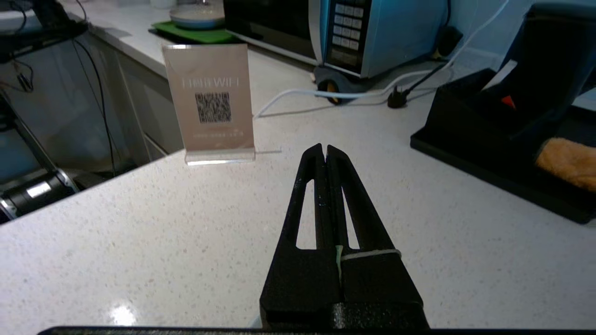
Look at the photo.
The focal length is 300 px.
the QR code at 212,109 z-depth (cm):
40.8
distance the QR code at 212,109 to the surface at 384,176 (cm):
25.4
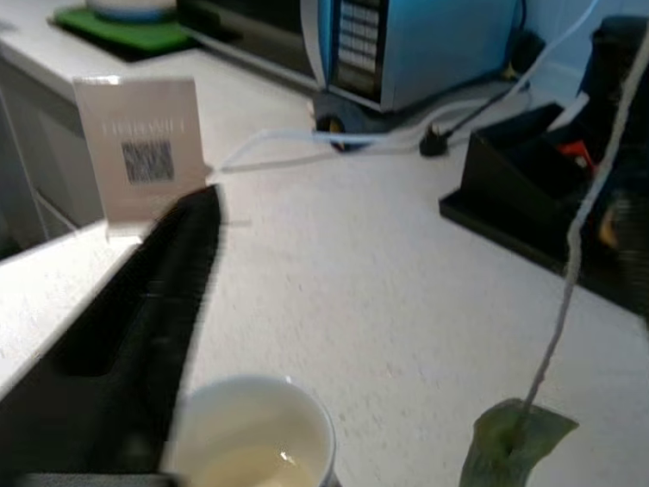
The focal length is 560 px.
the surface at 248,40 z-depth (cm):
88.0
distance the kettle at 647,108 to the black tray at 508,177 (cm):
19.3
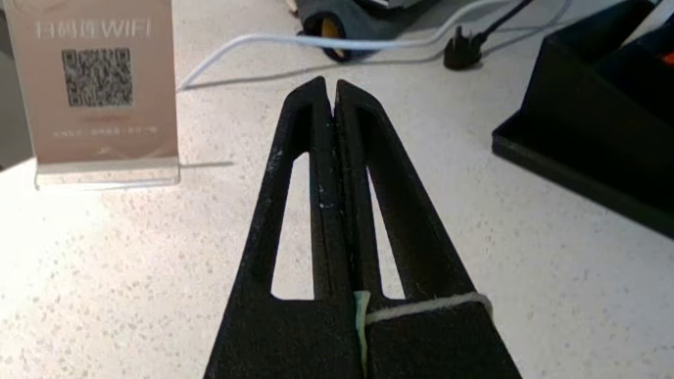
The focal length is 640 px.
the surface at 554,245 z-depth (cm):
44.6
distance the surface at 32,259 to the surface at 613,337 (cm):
34.7
